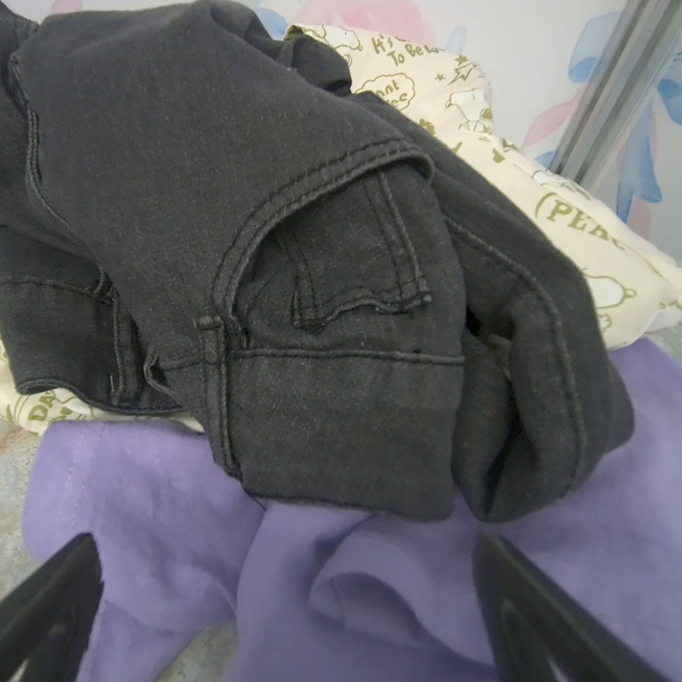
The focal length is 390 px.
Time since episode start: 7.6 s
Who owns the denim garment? I can't tell who owns it from the photo.
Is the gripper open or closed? The gripper is open.
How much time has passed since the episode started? 7.6 s have passed since the episode started.
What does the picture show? A gripper's two dark fingers are in front of a pile of clothes, with dark grey denim lying on purple fabric and a cream printed cloth.
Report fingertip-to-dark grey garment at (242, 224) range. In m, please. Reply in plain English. Approximately 0.101 m.
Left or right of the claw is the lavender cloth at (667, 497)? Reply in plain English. Pretty sure it's right.
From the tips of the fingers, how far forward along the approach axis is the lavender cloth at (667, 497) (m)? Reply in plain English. I'd say 0.038 m.
